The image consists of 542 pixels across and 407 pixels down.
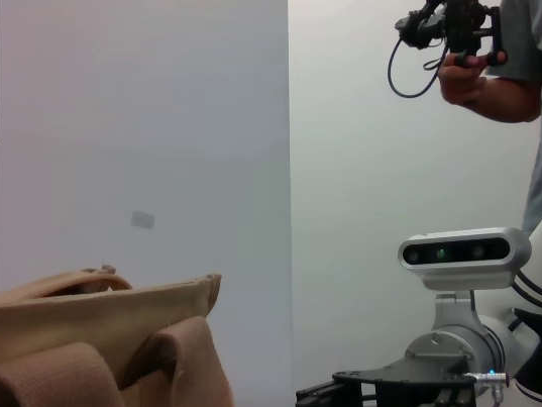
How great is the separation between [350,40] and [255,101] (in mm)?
1319

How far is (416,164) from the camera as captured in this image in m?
2.12

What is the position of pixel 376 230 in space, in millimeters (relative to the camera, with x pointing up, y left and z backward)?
(-94, -364, -2120)

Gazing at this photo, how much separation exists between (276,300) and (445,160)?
4.247 feet

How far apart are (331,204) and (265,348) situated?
1213 millimetres

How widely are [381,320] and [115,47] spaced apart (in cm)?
142.8

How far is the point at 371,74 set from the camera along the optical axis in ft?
7.18

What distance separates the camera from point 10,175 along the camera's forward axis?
0.98 metres

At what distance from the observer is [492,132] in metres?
2.10

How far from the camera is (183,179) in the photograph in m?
0.98

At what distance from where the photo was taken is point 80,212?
979 mm

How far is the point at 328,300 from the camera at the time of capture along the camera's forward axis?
2.12 metres

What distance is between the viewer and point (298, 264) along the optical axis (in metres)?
2.11

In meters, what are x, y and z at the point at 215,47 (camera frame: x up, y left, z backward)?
(0.247, 0.088, -0.982)

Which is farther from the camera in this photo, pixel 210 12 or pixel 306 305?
pixel 306 305

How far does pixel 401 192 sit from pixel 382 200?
0.07 metres

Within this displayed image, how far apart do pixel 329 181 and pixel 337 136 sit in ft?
0.53

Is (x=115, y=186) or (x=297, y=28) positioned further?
(x=297, y=28)

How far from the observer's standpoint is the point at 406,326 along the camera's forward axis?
2090mm

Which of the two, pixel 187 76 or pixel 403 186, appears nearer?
pixel 187 76

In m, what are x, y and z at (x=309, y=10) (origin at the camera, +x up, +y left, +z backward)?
(0.680, -0.135, -2.189)
